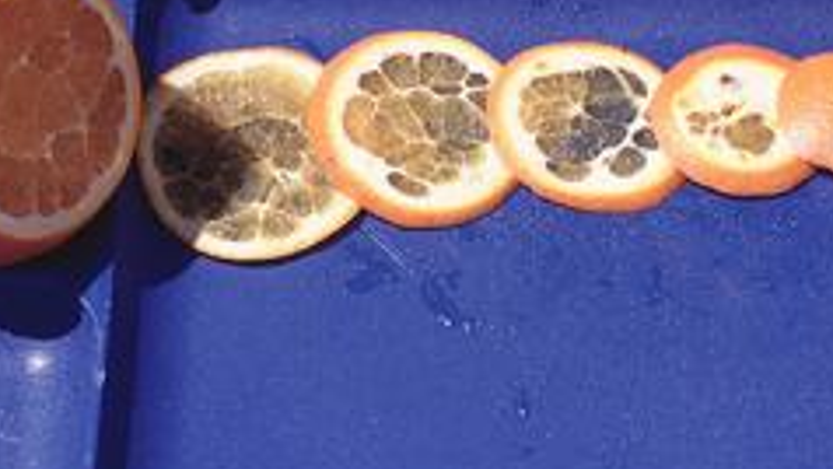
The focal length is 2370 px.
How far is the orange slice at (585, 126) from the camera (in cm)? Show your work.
Endpoints: (500, 72), (680, 184)
Real size ≈ 5.3 cm
Size in pixels = sqrt((680 - 500)^2 + (184 - 72)^2) = 212 px
Depth = focal length * real size / size in pixels = 2370 * 5.3 / 212 = 59.2 cm
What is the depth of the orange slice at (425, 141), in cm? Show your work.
Endpoints: (310, 128), (493, 129)
Real size ≈ 4.5 cm
Size in pixels = sqrt((493 - 310)^2 + (129 - 128)^2) = 183 px
Depth = focal length * real size / size in pixels = 2370 * 4.5 / 183 = 58.3 cm
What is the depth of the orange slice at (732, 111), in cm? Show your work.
Endpoints: (666, 72), (811, 176)
Real size ≈ 4.4 cm
Size in pixels = sqrt((811 - 666)^2 + (176 - 72)^2) = 178 px
Depth = focal length * real size / size in pixels = 2370 * 4.4 / 178 = 58.6 cm
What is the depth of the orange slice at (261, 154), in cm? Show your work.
Endpoints: (150, 204), (358, 205)
Real size ≈ 5.1 cm
Size in pixels = sqrt((358 - 150)^2 + (205 - 204)^2) = 208 px
Depth = focal length * real size / size in pixels = 2370 * 5.1 / 208 = 58.1 cm
